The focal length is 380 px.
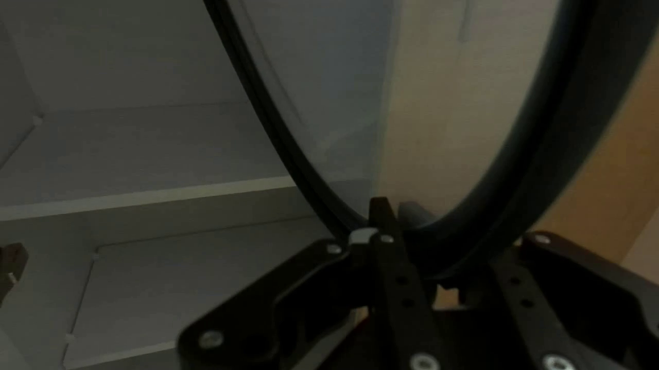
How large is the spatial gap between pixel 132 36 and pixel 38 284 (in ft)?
1.101

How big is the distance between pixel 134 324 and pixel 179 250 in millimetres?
154

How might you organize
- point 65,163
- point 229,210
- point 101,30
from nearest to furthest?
point 65,163 → point 101,30 → point 229,210

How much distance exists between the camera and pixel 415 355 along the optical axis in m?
0.070

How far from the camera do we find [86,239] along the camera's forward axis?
24.44 inches

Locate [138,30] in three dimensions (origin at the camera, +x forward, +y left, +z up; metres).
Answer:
(0.504, 0.258, 0.207)

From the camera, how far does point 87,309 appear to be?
0.563 m

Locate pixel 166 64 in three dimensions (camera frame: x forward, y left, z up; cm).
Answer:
(53.7, 23.6, 17.3)

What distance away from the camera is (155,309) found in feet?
1.879

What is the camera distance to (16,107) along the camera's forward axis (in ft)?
1.534

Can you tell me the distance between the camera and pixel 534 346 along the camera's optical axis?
7.3cm

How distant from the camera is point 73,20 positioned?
47.9 centimetres

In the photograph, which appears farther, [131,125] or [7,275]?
[131,125]

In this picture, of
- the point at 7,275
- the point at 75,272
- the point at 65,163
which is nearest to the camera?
the point at 7,275

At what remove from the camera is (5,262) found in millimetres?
377

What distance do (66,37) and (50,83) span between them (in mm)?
70

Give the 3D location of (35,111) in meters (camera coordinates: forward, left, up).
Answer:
(0.510, 0.401, 0.101)

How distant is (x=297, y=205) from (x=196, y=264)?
0.213 metres

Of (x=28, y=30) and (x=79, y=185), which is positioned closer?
(x=79, y=185)

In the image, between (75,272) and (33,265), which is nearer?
(33,265)

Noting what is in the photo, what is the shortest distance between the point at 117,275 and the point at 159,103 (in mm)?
292

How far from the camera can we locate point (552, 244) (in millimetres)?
120

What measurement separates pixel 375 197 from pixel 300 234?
0.564 meters
